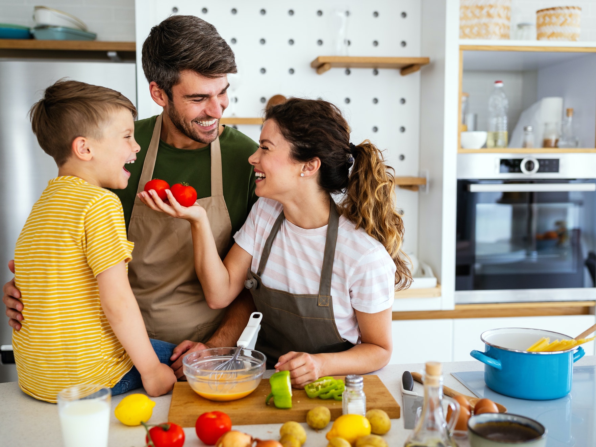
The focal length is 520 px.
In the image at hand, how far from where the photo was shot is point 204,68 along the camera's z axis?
149cm

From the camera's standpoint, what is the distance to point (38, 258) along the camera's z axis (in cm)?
110

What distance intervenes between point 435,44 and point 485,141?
0.59m

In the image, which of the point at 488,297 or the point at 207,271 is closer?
the point at 207,271

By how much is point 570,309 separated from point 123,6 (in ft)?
9.95

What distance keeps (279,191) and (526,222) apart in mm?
1788

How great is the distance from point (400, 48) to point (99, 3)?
1.79 meters

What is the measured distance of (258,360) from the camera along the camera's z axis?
1.25 metres

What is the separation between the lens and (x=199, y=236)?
1.40m

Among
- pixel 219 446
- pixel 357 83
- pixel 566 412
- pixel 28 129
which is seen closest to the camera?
pixel 219 446

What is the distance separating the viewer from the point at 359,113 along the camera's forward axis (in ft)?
10.1

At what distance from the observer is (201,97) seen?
1.51m

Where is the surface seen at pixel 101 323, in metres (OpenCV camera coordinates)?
(-0.43, 0.22, 1.14)

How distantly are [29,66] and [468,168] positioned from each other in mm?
2166

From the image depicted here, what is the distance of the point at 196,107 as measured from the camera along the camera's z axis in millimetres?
1517

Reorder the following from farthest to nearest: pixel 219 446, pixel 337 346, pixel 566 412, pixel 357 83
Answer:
pixel 357 83, pixel 337 346, pixel 566 412, pixel 219 446

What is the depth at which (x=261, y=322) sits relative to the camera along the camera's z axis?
1.62 meters

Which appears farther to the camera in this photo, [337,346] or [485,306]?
[485,306]

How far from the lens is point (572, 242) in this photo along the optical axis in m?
2.77

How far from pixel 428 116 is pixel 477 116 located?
35 cm

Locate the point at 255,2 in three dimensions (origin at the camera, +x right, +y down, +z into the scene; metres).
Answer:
(-0.24, -1.24, 2.93)

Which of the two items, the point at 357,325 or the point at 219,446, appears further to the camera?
the point at 357,325

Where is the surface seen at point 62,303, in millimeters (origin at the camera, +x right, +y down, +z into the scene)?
(-499, 170, 1092)
